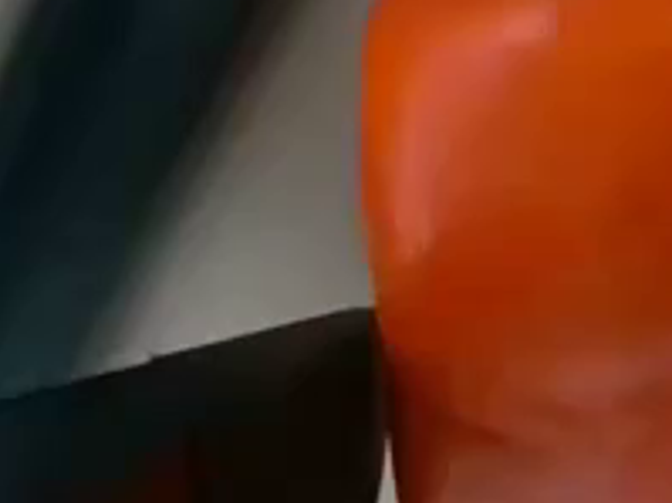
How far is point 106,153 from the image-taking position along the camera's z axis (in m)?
0.12

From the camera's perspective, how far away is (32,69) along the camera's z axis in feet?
0.39

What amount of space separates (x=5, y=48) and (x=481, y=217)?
0.196 feet

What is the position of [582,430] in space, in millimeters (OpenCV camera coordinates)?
(21, 15, 93)

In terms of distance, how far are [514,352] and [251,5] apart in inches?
1.79

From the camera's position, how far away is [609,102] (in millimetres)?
82

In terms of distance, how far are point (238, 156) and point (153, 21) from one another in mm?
16

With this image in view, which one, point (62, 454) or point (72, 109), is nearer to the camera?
point (62, 454)

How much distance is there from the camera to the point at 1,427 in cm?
6.6

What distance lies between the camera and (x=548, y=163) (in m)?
0.08

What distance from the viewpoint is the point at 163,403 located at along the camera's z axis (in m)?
0.07

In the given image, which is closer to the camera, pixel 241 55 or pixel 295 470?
pixel 295 470

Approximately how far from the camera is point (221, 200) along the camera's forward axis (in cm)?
12.0

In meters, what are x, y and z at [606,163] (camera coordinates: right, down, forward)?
(0.021, -0.007, 0.084)

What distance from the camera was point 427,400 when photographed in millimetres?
95

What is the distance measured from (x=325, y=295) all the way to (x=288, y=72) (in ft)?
0.08

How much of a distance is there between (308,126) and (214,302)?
0.077 ft

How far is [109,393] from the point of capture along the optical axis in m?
0.07

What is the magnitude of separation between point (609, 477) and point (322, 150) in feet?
0.15

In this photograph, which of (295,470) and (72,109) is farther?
(72,109)

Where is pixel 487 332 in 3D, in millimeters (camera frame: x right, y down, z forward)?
(13, 7, 91)
